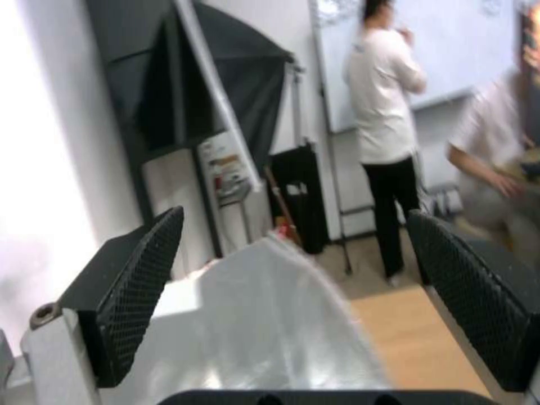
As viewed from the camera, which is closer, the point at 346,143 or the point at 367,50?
the point at 367,50

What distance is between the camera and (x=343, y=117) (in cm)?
238.8

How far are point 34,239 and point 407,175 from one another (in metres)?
1.88

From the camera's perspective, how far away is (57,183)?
0.74 metres

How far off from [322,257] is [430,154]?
125.9 centimetres

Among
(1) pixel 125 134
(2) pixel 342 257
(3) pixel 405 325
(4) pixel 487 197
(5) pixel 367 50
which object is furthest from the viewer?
(2) pixel 342 257

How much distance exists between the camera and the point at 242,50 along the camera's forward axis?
1177mm

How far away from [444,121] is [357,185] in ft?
2.91

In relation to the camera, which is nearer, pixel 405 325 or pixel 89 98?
pixel 405 325

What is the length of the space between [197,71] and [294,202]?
175.5 centimetres

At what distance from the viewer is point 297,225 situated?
2.82 metres

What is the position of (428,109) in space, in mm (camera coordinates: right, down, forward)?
(1455, -651, 2503)

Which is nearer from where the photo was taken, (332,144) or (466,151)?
(466,151)

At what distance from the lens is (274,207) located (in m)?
2.83

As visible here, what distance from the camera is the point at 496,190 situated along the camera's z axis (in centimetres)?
135.7

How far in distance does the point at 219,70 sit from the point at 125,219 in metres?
0.58

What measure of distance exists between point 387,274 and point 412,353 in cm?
165.2

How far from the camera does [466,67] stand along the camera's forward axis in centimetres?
221.6

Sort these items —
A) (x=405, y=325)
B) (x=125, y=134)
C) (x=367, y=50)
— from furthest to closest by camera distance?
(x=367, y=50), (x=125, y=134), (x=405, y=325)

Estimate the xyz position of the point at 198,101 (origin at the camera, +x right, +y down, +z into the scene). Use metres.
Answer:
(-0.297, -0.319, 1.136)

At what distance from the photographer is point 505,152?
1332 mm

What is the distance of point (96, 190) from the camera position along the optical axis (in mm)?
827

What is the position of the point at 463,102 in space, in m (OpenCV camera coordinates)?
(1.733, -0.685, 2.436)
